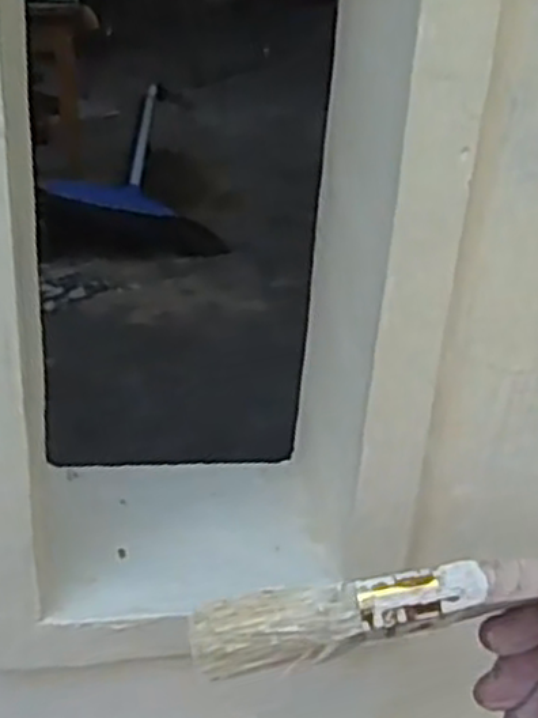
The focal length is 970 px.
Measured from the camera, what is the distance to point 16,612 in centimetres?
46.0

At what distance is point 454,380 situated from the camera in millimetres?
439

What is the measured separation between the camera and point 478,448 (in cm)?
46.1

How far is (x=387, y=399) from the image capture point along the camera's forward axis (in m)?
0.43

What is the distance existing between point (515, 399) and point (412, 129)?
5.65 inches

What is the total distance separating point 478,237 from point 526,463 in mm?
125

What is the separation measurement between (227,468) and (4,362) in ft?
0.70

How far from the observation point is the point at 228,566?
50.8cm

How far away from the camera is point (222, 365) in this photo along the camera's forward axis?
4.444 feet

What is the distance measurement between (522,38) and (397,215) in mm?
82

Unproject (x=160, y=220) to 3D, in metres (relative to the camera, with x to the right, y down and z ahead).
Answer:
(-0.182, -0.235, 1.706)

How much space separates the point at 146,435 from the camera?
114.8cm

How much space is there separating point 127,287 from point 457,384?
114.7 cm

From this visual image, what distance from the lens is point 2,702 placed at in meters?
0.49

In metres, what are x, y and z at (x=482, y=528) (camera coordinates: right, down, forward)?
(0.109, 0.086, 0.484)

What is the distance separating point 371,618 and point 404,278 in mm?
190

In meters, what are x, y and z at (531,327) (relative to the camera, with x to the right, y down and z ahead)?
(0.120, -0.014, 0.437)

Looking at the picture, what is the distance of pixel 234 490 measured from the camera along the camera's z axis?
0.56 m
